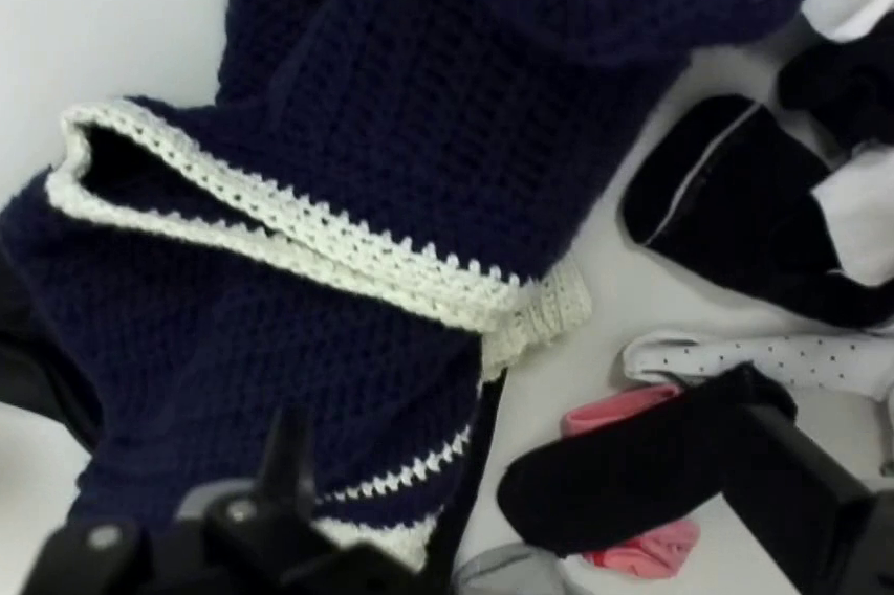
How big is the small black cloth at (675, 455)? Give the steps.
Real size ~ 17.5 cm
Endpoints: (511, 523), (795, 407)
Size in the image = sqrt((795 - 511)**2 + (523 - 407)**2) = 307 px
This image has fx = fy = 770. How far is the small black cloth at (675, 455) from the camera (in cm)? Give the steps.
Depth = focal length * real size / size in the image = 770 * 17.5 / 307 = 43.9 cm
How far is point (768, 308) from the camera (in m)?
0.42
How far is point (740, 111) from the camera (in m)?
0.37
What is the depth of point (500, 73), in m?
0.25
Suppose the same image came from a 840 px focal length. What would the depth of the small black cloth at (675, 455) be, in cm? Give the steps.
Depth = focal length * real size / size in the image = 840 * 17.5 / 307 = 47.9 cm
